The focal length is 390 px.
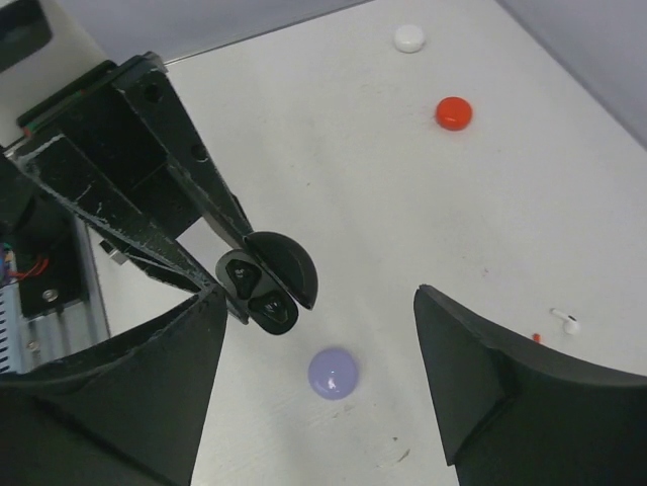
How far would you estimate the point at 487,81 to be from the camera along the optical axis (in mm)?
571

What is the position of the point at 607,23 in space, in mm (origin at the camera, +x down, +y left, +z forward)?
(-298, -379, 525)

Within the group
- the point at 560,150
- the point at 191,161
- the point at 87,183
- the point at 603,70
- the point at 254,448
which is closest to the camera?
the point at 87,183

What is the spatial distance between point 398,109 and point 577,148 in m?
0.24

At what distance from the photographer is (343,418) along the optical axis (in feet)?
1.27

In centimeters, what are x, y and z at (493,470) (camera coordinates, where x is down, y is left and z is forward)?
(4.8, -3.6, 8.3)

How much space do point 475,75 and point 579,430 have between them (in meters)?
0.62

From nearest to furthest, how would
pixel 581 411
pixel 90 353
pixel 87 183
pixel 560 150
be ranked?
1. pixel 581 411
2. pixel 90 353
3. pixel 87 183
4. pixel 560 150

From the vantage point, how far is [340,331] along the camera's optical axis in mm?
422

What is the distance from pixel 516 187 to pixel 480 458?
47.0 centimetres

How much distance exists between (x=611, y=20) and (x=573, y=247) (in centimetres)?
31.9

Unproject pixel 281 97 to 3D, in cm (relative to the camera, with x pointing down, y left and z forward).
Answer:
(-21.2, 6.2, 56.3)

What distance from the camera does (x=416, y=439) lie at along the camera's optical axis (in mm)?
377

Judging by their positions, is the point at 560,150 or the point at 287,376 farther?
the point at 560,150

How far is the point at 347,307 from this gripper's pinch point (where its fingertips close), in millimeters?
289

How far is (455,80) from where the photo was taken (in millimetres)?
572

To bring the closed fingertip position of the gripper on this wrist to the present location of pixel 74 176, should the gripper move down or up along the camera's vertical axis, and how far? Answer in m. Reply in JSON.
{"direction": "up", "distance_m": 0.047}

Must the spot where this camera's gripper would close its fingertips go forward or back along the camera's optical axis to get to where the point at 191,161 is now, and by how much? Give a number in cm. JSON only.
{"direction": "forward", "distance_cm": 4.2}

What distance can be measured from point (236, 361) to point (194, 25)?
1.837 feet

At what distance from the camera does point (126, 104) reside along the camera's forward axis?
0.589 ft

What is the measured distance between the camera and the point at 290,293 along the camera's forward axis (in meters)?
0.18

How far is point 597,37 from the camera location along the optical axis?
0.54 metres

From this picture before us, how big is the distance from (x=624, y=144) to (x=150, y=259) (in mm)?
600

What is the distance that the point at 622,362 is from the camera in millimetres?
404

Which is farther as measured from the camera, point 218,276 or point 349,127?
point 349,127

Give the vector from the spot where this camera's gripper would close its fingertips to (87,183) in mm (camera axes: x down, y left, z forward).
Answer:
(-44, 102, 20)

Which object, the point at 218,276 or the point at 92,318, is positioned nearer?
the point at 218,276
